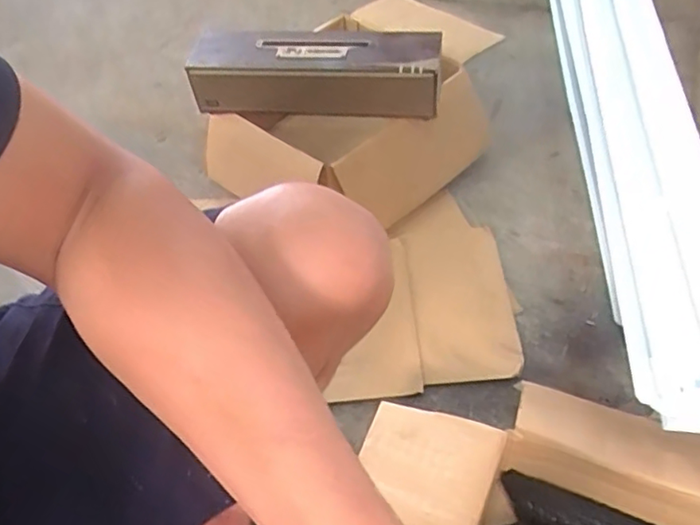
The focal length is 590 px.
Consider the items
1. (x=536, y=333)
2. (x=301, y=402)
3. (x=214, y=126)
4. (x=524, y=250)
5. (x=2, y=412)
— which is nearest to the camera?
(x=301, y=402)

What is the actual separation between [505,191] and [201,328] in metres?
0.809

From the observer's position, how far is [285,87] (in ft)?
2.994

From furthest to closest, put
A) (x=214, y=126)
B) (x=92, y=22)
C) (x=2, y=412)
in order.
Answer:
(x=92, y=22)
(x=214, y=126)
(x=2, y=412)

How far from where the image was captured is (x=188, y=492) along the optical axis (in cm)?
41.0

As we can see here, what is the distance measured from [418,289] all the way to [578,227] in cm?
25.9

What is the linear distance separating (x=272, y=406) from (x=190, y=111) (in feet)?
3.936

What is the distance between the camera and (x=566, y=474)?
0.623 metres

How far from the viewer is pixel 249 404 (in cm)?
25.3

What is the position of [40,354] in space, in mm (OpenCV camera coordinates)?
(-207, 61, 396)

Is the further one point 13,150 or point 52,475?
point 52,475

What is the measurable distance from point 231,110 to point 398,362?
0.493 meters

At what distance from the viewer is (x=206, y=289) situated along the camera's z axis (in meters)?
0.284

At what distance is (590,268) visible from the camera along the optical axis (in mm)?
863

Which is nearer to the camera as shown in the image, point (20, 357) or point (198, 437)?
point (198, 437)

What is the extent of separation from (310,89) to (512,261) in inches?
15.78

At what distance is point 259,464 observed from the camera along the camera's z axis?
243 mm

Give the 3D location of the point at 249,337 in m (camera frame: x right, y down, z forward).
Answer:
(-0.047, 0.035, 0.275)

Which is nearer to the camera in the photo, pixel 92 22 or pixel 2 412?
pixel 2 412

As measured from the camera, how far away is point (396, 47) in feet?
2.981

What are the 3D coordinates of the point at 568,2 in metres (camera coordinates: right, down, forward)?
(0.812, -0.966, 2.203)

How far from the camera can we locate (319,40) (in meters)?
0.930

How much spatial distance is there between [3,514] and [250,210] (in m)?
0.257
